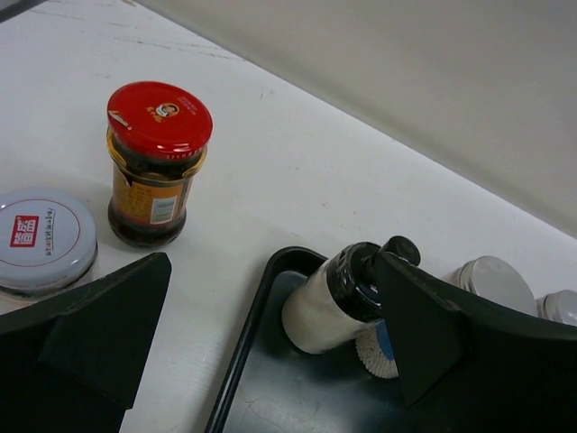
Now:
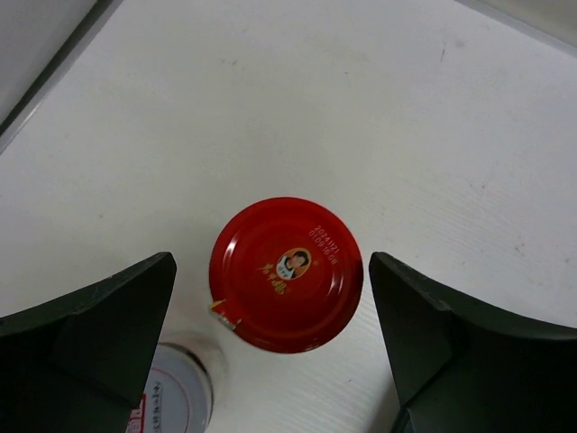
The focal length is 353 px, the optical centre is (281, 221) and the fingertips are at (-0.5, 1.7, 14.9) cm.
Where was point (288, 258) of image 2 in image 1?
[164, 106]
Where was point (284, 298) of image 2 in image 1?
[160, 124]
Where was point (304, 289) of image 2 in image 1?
[173, 122]
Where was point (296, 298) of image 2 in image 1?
[169, 125]
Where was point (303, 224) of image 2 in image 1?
[174, 93]
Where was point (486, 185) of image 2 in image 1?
[298, 168]
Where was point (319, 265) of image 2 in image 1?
[184, 113]
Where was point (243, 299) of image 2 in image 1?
[134, 118]
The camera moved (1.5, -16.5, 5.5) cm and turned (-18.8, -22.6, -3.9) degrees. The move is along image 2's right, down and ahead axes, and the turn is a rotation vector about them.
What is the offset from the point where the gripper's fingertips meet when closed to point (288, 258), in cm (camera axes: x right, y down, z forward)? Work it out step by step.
Same point in image 1: (164, 106)
Lens distortion: small
Corrected for the turn = (164, 106) rotated by (18.8, 22.6, 3.9) degrees = (314, -38)
Parallax in y = -38 − 258 = -296 px
Pixels from centre = -38 − 221 = -259 px
Depth = (focal length × move down − pixels from centre × move ahead) / parallax = (353 × (-16.5) − (-259) × 5.5) / (-296) = (-5824.5 − (-1424.5)) / (-296) = -4400 / (-296) = 14.9 cm
Right of the camera = (x − centre x) × depth / focal length = (288 − 281) × 14.9 / 353 = 0.3 cm
Down from the camera = (y − centre y) × depth / focal length = (258 − 221) × 14.9 / 353 = 1.6 cm
From the fingertips = (right, down, depth) − fingertips = (0.3, 1.6, 14.9) − (-0.5, 1.7, 14.9) = (0.8, -0.1, 0.0) cm
Between the fingers? yes
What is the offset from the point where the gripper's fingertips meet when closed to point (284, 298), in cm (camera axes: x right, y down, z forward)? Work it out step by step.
Same point in image 1: (160, 124)
Lens distortion: small
Corrected for the turn = (160, 124) rotated by (18.8, 22.6, 3.9) degrees = (309, -14)
Parallax in y = -14 − 298 = -312 px
Pixels from centre = -14 − 221 = -235 px
Depth = (focal length × move down − pixels from centre × move ahead) / parallax = (353 × (-16.5) − (-235) × 5.5) / (-312) = (-5824.5 − (-1292.5)) / (-312) = -4532 / (-312) = 14.5 cm
Right of the camera = (x − centre x) × depth / focal length = (284 − 281) × 14.5 / 353 = 0.1 cm
Down from the camera = (y − centre y) × depth / focal length = (298 − 221) × 14.5 / 353 = 3.2 cm
From the fingertips = (right, down, depth) − fingertips = (0.1, 3.2, 14.5) − (-0.5, 1.7, 14.9) = (0.6, 1.5, -0.4) cm
Between the fingers? yes
